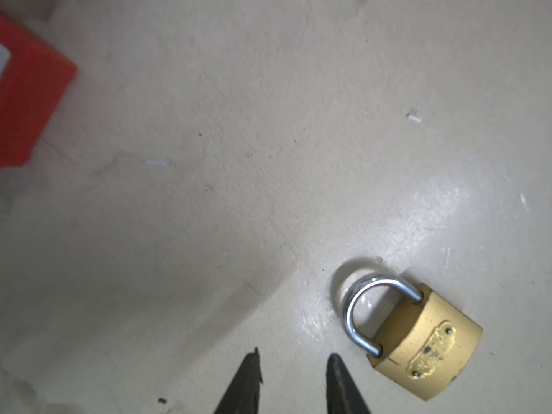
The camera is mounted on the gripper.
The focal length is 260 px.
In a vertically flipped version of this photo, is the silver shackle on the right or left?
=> right
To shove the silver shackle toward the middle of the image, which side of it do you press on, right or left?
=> right
